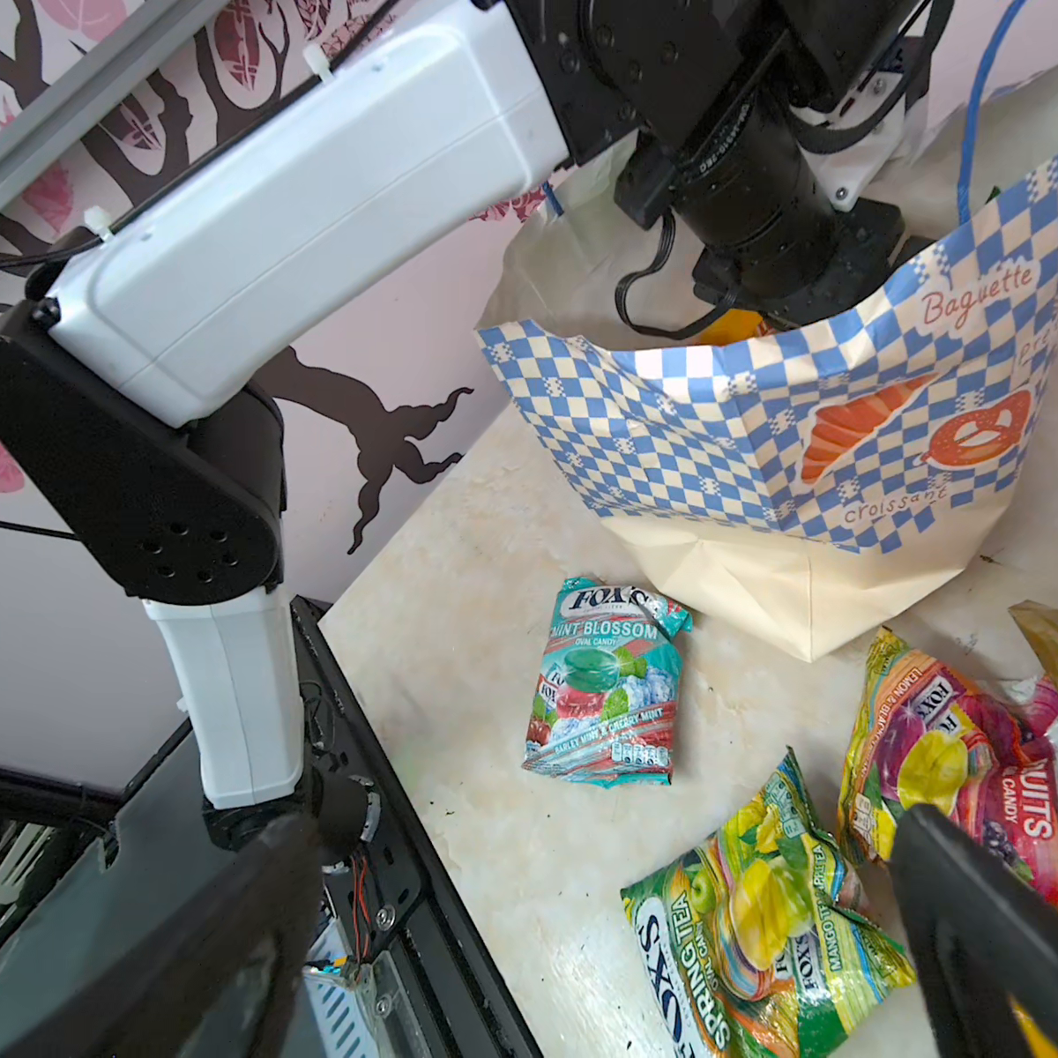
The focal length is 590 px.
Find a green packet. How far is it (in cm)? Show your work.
Pixel: (772, 964)
Edges: (653, 987), (855, 876)
Span in the image = sqrt((855 - 653)^2 + (987 - 876)^2) = 230 px
Real span: about 12.4 cm
Distance from the camera = focal length * real span / span in the image = 590 * 12.4 / 230 = 31.8 cm
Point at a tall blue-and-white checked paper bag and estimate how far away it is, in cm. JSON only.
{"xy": [796, 468], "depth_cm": 26.6}
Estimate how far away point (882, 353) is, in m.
0.220
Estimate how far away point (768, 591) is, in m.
0.367
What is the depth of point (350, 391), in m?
0.696
